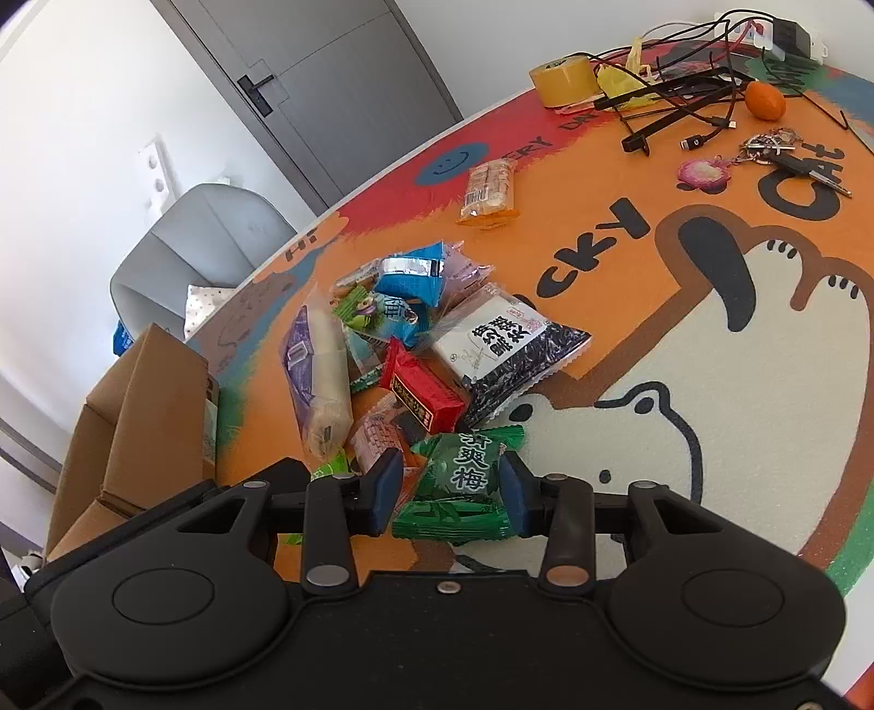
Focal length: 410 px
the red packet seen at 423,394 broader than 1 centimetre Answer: Yep
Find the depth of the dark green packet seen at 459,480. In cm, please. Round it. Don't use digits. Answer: Sixteen centimetres
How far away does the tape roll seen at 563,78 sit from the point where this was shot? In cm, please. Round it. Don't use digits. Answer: Thirty-nine centimetres
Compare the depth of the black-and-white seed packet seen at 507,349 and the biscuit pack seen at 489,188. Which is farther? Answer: The biscuit pack
